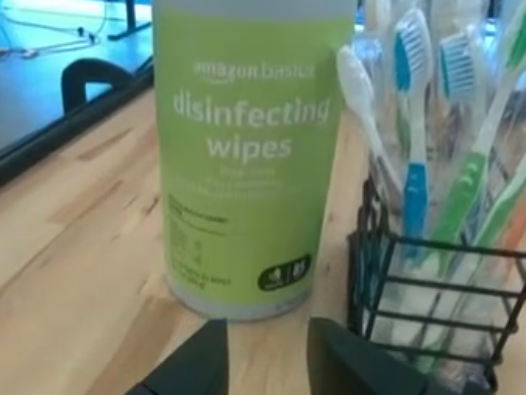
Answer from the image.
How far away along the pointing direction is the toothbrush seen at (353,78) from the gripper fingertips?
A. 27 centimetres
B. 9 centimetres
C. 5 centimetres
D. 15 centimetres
D
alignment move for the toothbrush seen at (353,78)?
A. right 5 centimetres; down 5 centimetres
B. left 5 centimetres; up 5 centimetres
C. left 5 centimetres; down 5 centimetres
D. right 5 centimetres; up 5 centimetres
D
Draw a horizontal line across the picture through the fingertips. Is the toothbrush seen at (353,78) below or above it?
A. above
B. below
A
